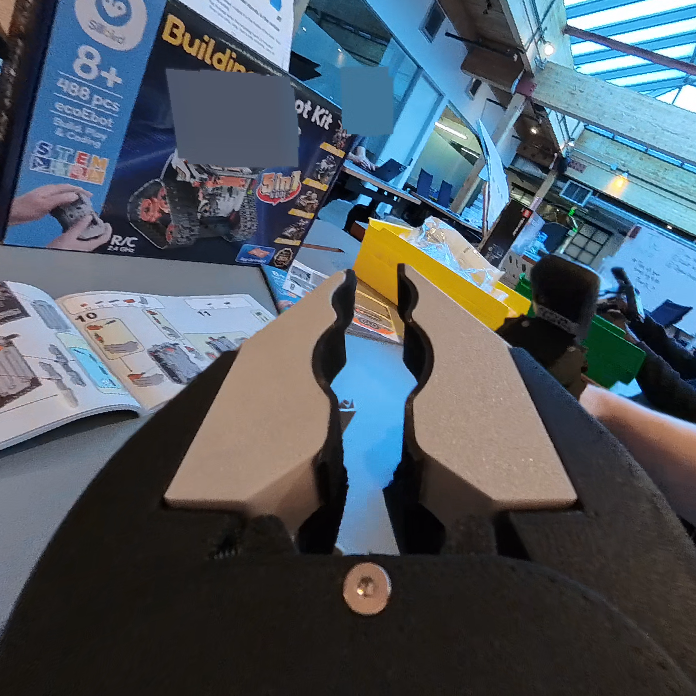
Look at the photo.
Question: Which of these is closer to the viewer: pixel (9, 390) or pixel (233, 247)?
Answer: Pixel (9, 390)

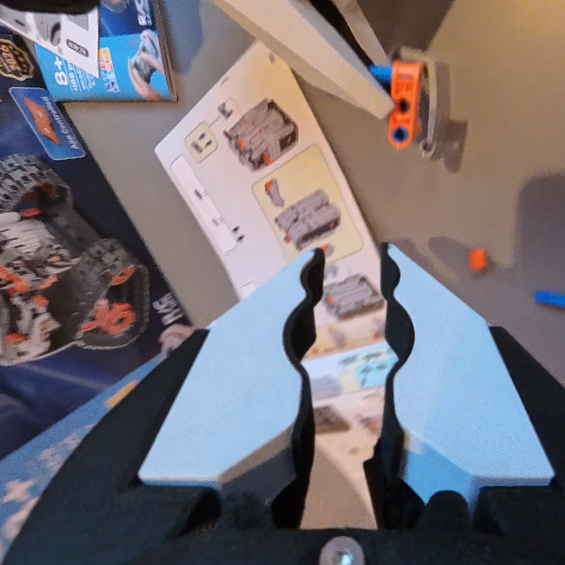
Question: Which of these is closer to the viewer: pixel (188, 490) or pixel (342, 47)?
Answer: Pixel (188, 490)

